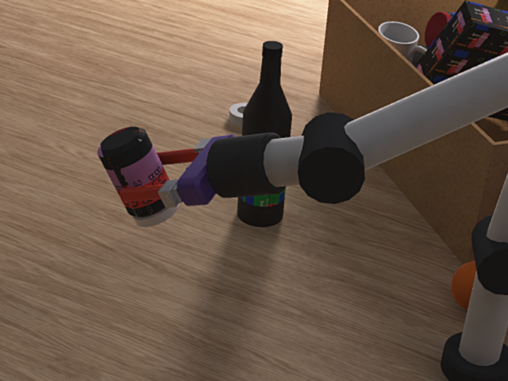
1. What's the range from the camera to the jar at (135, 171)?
Approximately 117 centimetres.
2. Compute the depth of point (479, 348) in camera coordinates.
Approximately 127 centimetres.
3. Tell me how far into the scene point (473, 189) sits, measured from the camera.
Approximately 147 centimetres.
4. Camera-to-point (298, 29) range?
Approximately 226 centimetres.
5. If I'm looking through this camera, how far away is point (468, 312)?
Approximately 127 centimetres.
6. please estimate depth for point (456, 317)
Approximately 142 centimetres.
